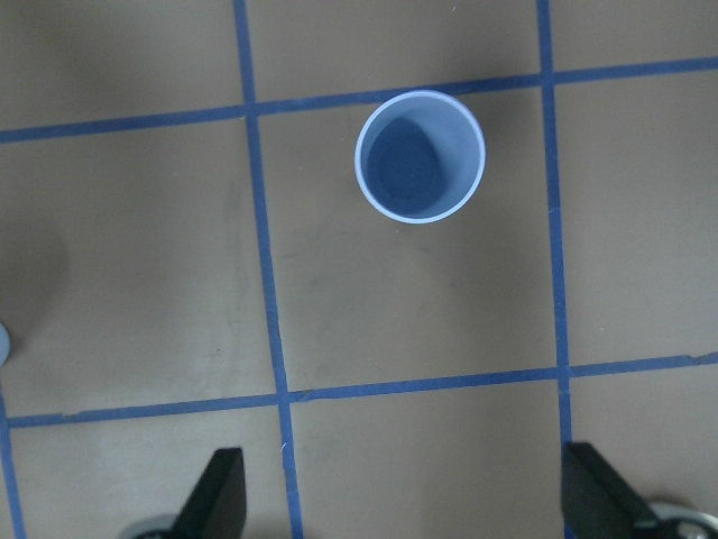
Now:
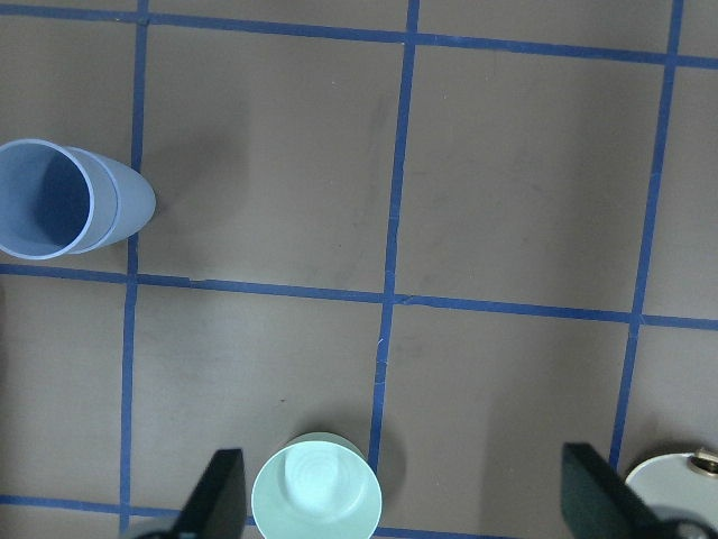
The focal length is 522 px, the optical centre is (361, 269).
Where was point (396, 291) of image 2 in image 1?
[290, 388]
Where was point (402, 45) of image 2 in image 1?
[242, 119]
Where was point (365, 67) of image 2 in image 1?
[205, 152]
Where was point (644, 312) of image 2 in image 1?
[571, 364]
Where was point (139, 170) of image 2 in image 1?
out of view
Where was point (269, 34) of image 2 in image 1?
[93, 134]
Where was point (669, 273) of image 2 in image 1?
[592, 316]
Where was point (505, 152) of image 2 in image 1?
[380, 216]
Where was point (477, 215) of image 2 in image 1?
[363, 290]
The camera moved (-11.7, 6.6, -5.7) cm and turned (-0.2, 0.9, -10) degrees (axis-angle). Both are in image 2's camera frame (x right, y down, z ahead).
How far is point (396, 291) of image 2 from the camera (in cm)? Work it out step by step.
Match in image 1: (290, 388)
Lens distortion: small
Corrected for the turn = (290, 388) rotated by (0.2, -0.9, 10) degrees = (262, 372)
Disparity in x = 262 - 396 = -134 px
Pixels from centre = 262 - 361 = -99 px
Depth = (focal length * move right - pixels from centre * move ahead) / disparity = (522 * (-11.7) - (-99) * (-5.7)) / (-134) = (-6107.4 - 564.3) / (-134) = -6671.7 / (-134) = 49.8 cm
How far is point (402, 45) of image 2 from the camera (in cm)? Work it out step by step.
Match in image 1: (242, 119)
Lens distortion: small
Corrected for the turn = (242, 119) rotated by (0.2, -0.9, 10) degrees = (261, 97)
Disparity in x = 261 - 402 = -141 px
Pixels from centre = 261 - 361 = -100 px
Depth = (focal length * move right - pixels from centre * move ahead) / disparity = (522 * (-11.7) - (-100) * (-5.7)) / (-141) = (-6107.4 - 570) / (-141) = -6677.4 / (-141) = 47.4 cm
